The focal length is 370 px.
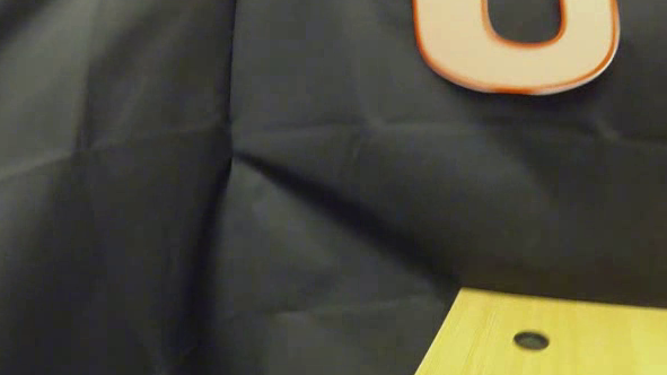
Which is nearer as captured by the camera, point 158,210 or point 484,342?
point 484,342

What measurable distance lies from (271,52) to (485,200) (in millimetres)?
472

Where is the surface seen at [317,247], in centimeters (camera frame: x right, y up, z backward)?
(-3.0, -12.1, -64.1)

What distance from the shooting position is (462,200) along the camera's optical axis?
0.540m

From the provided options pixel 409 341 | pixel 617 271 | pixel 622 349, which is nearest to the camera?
pixel 622 349

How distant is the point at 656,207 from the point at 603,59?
263 mm

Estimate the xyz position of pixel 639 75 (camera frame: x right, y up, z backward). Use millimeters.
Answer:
(394, 208, -344)

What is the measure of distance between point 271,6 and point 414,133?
386 mm

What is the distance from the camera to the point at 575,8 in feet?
1.193

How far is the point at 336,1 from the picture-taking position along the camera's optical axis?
537 mm

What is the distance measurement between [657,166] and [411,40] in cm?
42.2

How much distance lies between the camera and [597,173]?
0.419 meters

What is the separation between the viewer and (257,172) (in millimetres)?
661

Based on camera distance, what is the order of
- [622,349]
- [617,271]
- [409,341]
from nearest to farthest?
[622,349] < [617,271] < [409,341]

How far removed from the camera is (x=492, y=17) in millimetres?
433

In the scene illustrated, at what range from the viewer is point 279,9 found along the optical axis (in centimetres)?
58.5

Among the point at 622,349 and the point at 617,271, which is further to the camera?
the point at 617,271

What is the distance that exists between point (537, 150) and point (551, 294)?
0.291m

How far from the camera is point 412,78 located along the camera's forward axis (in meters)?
0.521

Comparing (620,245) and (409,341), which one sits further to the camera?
(409,341)

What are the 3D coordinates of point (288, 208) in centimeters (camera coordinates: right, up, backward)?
(-8.2, -4.1, -65.2)

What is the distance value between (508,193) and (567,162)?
0.107 meters

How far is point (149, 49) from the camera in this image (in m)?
0.495
